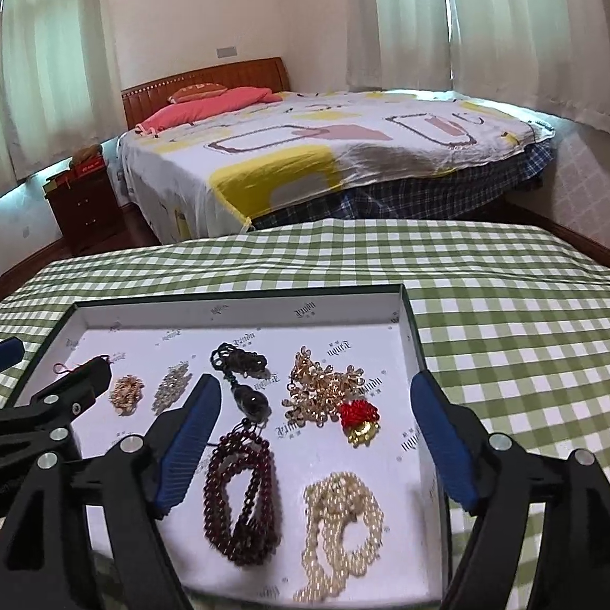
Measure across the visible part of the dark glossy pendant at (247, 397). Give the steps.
True size ≈ 2.9 cm
Opposite edges: (235, 386), (267, 417)
Apparent size = √((267 − 235)² + (417 − 386)²) = 45 px
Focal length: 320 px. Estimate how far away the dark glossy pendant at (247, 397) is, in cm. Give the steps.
Depth = focal length × true size / apparent size = 320 × 2.9 / 45 = 20.6 cm
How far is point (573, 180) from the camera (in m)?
1.026
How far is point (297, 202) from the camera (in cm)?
50.5
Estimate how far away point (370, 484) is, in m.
0.156
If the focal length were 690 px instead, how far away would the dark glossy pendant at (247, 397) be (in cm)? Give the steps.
Depth = focal length × true size / apparent size = 690 × 2.9 / 45 = 44.5 cm
